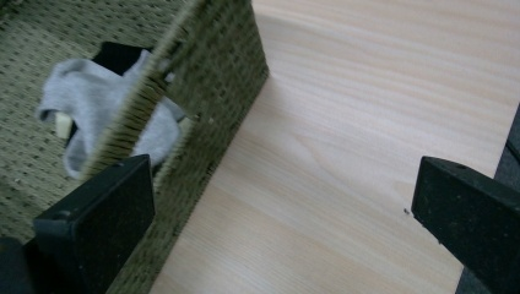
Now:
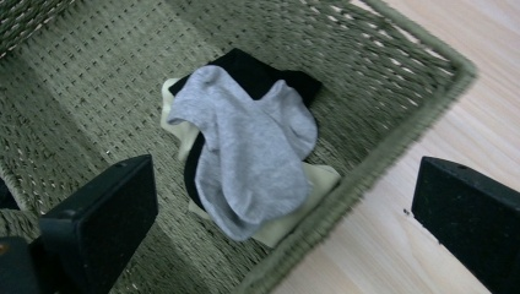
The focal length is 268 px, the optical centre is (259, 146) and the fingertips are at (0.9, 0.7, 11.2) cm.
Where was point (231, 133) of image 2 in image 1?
[85, 102]
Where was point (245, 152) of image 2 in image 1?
[106, 116]
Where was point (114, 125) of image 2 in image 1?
[19, 154]
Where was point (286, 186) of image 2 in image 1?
[156, 136]
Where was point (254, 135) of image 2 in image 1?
[115, 101]
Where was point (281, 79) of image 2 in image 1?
[145, 49]
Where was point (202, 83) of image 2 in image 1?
[61, 73]
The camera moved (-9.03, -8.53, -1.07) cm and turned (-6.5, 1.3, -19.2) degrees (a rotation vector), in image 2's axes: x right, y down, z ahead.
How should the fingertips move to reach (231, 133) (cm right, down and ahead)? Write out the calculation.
Same point in image 1: (85, 102)
Lens distortion: small
Without the rotation = (85, 102) rotated by (6.5, -1.3, 19.2) degrees = (100, 10)
Disparity in x = 100 - 231 = -131 px
Pixels from centre = 100 - 259 = -159 px
Depth = (focal length * move right - pixels from centre * move ahead) / disparity = (268 * (-9.03) - (-159) * (-1.07)) / (-131) = (-2420.04 - 170.13) / (-131) = -2590.17 / (-131) = 19.8 cm
Right of the camera = (x - centre x) * depth / focal length = (231 - 259) * 19.8 / 268 = -2.1 cm
Down from the camera = (y - centre y) * depth / focal length = (133 - 146) * 19.8 / 268 = -1.0 cm
From the fingertips = (right, down, depth) - fingertips = (-2.1, -1.0, 19.8) - (0.9, 0.7, 11.2) = (-3.0, -1.7, 8.6) cm
Between the fingers? no
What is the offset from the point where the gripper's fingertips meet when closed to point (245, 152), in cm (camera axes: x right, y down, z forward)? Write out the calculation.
Same point in image 1: (106, 116)
Lens distortion: small
Without the rotation = (106, 116) rotated by (6.5, -1.3, 19.2) degrees = (118, 32)
Disparity in x = 118 - 245 = -127 px
Pixels from centre = 118 - 259 = -141 px
Depth = (focal length * move right - pixels from centre * move ahead) / disparity = (268 * (-9.03) - (-141) * (-1.07)) / (-127) = (-2420.04 - 150.87) / (-127) = -2570.91 / (-127) = 20.2 cm
Right of the camera = (x - centre x) * depth / focal length = (245 - 259) * 20.2 / 268 = -1.1 cm
Down from the camera = (y - centre y) * depth / focal length = (152 - 146) * 20.2 / 268 = 0.5 cm
From the fingertips = (right, down, depth) - fingertips = (-1.1, 0.5, 20.2) - (0.9, 0.7, 11.2) = (-2.0, -0.2, 9.0) cm
Between the fingers? no
